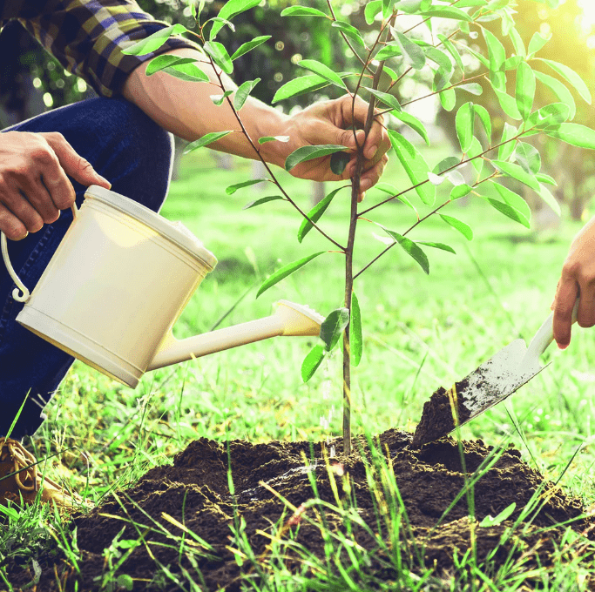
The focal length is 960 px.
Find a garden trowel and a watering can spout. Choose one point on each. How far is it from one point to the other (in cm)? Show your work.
Garden trowel: pixel (485, 386), depth ~ 111.8 cm
Watering can spout: pixel (240, 335), depth ~ 104.9 cm
Gap in the image plane ~ 28.7 cm
Depth gap = 111.8 - 104.9 = 6.9 cm
Distance = sqrt(gap in the image plane**2 + depth gap**2) = sqrt(28.7**2 + 6.9**2) = 29.5 cm
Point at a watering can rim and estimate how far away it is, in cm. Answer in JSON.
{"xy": [154, 222], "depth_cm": 100.1}
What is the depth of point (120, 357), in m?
1.032
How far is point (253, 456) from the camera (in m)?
1.141
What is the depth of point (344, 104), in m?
1.116
